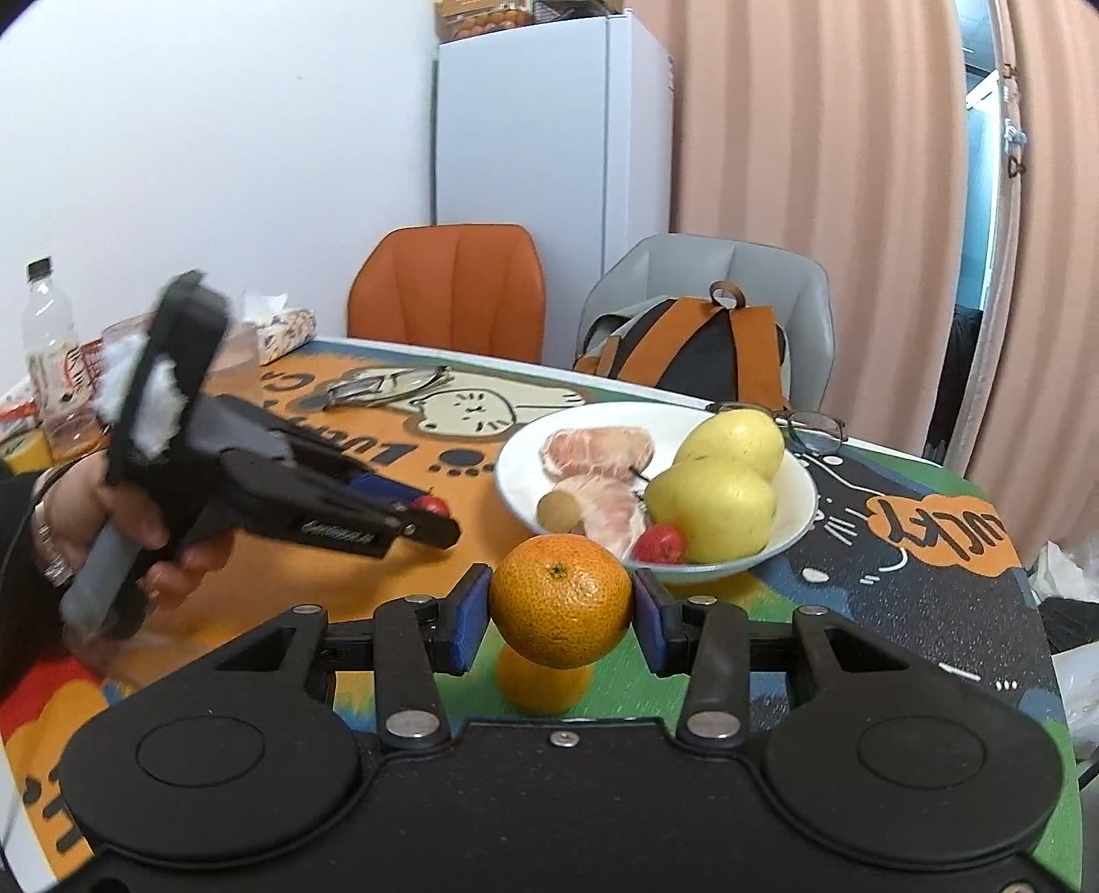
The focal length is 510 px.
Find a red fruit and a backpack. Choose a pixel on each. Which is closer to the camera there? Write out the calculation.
Red fruit: pixel (661, 544), depth: about 25.1 cm
Backpack: pixel (707, 348), depth: about 76.0 cm
Comparison: 25.1 < 76.0
Answer: red fruit
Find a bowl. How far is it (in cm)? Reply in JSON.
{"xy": [791, 488], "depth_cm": 30.8}
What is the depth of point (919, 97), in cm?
91.2
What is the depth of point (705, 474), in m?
0.267
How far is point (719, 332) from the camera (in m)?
0.770
